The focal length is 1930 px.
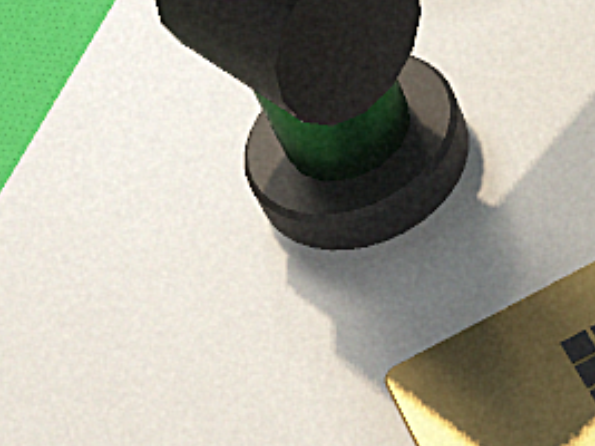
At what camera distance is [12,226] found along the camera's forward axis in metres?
1.299

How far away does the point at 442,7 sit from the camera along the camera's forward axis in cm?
129.3

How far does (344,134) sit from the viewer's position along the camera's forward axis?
45.16 inches

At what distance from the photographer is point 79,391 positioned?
46.85 inches
